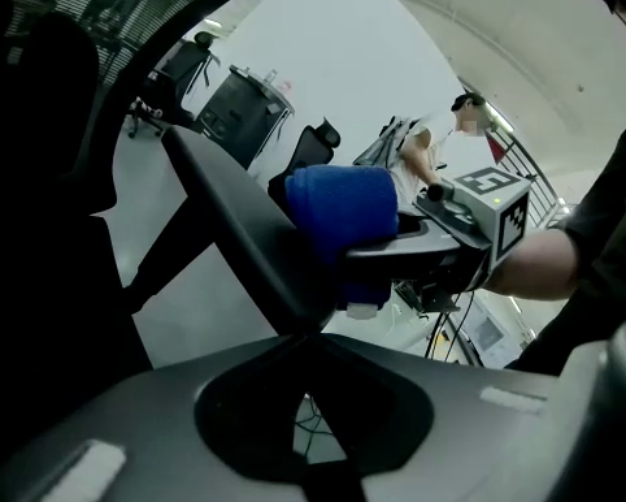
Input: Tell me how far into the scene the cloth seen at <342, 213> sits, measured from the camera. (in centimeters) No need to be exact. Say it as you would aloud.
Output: fourteen centimetres
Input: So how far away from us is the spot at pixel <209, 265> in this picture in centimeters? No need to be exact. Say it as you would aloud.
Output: one hundred nineteen centimetres
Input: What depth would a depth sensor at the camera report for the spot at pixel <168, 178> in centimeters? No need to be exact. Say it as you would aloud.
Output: one hundred thirty-four centimetres
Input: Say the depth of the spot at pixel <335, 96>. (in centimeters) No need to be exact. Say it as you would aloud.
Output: one hundred sixty-six centimetres
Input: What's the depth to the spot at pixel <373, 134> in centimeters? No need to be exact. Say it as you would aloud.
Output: one hundred sixty-nine centimetres
